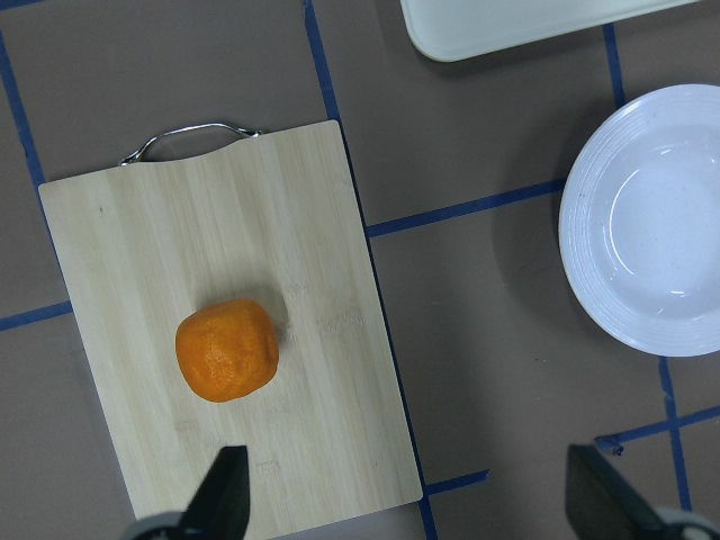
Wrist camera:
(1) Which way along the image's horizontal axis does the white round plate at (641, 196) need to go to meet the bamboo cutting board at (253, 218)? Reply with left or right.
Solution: left
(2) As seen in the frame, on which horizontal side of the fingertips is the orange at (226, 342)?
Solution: left
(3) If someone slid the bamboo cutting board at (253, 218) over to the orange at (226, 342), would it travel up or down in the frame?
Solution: down
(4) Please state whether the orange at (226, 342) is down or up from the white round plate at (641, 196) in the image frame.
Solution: down
